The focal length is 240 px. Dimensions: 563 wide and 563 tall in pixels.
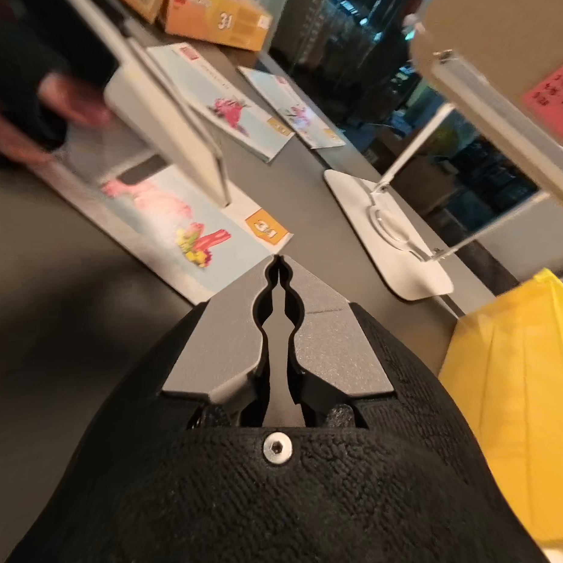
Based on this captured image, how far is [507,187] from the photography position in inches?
130.00

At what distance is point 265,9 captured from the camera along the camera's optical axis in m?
2.651

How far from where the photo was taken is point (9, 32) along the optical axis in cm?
8.6

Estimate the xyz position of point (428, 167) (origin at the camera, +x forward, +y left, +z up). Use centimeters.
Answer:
(233.2, -139.9, 108.9)

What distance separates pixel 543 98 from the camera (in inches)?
8.97

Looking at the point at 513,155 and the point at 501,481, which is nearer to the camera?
the point at 501,481

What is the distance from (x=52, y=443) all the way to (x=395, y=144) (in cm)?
309.6

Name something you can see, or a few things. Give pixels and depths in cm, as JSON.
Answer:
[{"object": "orange box", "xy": [215, 20], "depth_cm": 38.9}, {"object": "yellow bin", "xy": [508, 382], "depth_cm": 17.0}, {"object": "orange badge", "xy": [266, 228], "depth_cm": 23.5}]

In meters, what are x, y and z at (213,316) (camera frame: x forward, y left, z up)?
(0.090, 0.025, -0.013)

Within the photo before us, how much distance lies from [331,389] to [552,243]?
4246 millimetres

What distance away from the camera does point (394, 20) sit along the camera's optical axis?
11.153ft

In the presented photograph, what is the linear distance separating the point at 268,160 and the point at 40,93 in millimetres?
232

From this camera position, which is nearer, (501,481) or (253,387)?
(253,387)

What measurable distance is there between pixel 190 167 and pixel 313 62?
4318mm

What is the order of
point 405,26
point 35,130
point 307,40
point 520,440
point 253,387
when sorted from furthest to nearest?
point 307,40 → point 405,26 → point 520,440 → point 35,130 → point 253,387

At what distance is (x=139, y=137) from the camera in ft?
0.365

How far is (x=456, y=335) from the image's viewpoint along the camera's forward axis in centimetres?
29.3

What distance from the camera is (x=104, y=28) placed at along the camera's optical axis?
0.092 metres
